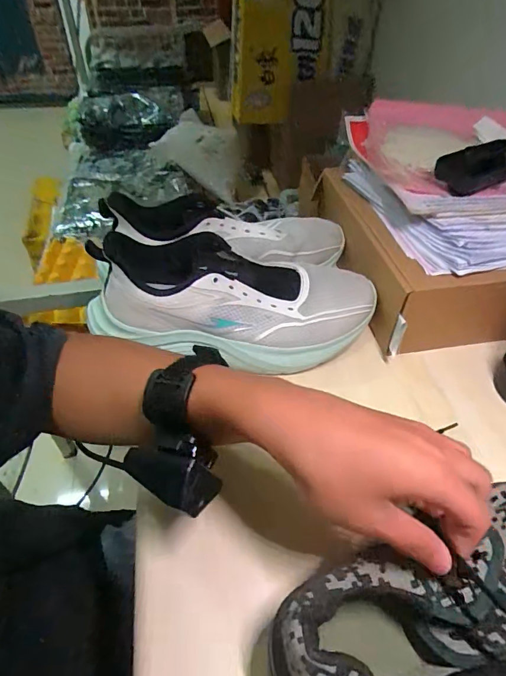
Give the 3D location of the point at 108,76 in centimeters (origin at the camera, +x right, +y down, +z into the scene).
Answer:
(-61.3, -111.0, 177.5)

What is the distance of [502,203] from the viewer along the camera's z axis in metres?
0.43

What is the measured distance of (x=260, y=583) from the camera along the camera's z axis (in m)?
0.29

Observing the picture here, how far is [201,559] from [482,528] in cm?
18.6

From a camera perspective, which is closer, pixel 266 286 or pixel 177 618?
pixel 177 618

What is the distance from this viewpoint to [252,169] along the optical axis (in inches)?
57.85

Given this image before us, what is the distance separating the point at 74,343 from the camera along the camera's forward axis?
0.33m

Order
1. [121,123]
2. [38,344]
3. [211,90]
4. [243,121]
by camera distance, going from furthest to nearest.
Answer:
[211,90] → [121,123] → [243,121] → [38,344]

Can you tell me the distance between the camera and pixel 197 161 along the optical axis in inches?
50.23

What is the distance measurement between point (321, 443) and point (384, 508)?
4.6 cm

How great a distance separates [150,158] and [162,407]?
4.120 ft

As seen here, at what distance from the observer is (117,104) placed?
1.44m

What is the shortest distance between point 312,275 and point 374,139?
0.23 meters

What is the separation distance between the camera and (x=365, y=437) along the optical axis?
225 millimetres

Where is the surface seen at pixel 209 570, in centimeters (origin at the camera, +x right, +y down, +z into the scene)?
(-3.1, 16.4, 29.6)

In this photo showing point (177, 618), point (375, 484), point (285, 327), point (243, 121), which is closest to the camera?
point (375, 484)

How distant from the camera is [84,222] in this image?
1054 millimetres

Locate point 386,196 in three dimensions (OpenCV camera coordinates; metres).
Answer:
(0.149, -0.158, 0.467)

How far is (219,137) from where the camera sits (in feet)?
4.41

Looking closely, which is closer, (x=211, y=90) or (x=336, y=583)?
(x=336, y=583)

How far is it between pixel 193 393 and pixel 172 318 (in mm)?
130

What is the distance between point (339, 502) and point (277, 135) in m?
1.27
